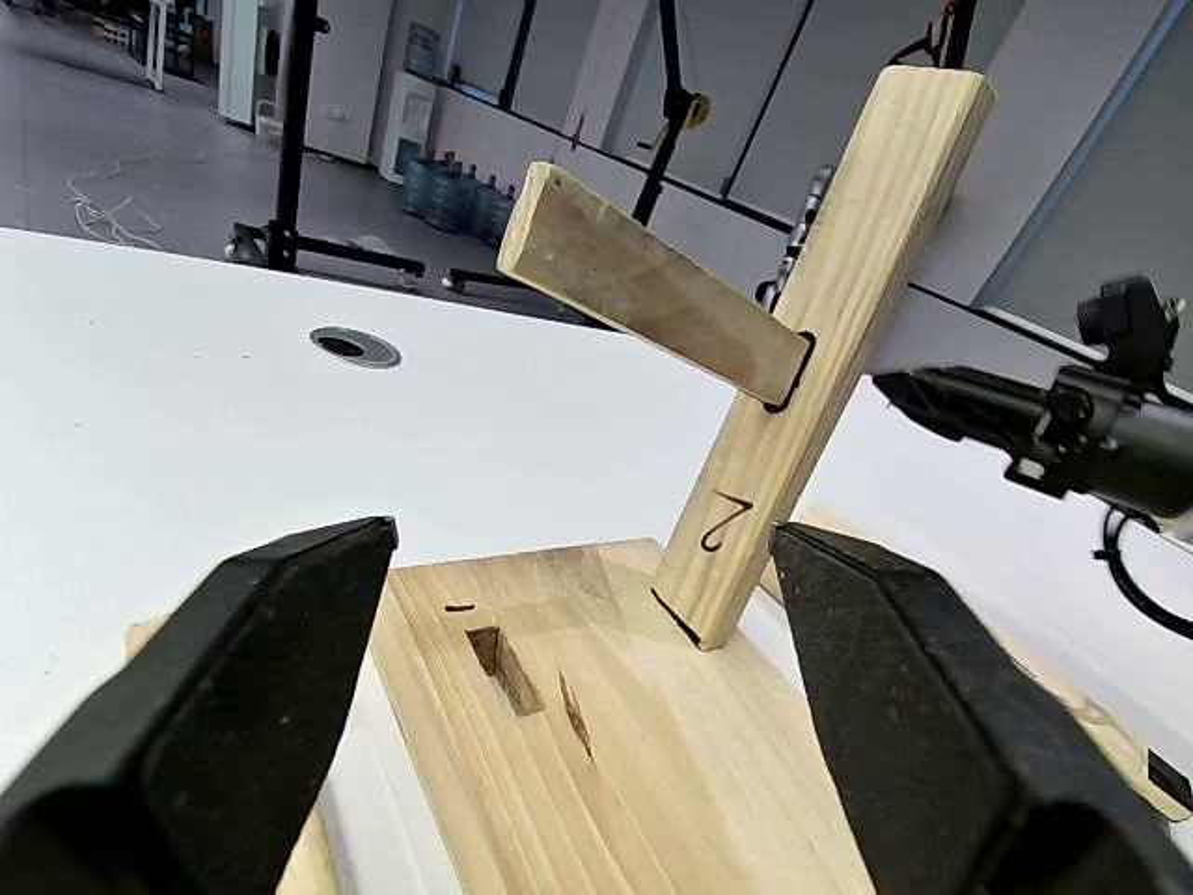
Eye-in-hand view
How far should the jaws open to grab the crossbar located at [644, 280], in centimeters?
2.4 cm
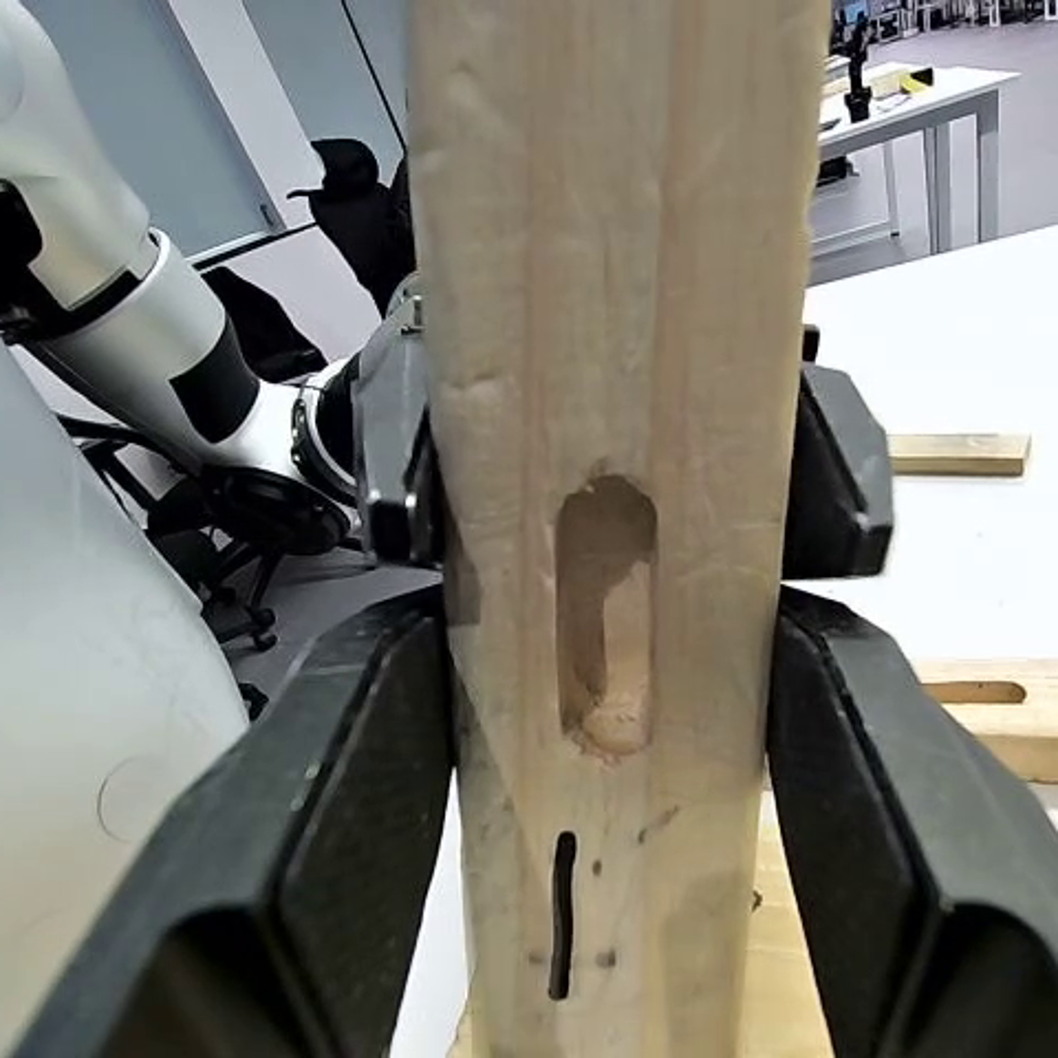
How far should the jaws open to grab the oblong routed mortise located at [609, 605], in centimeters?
1.1 cm
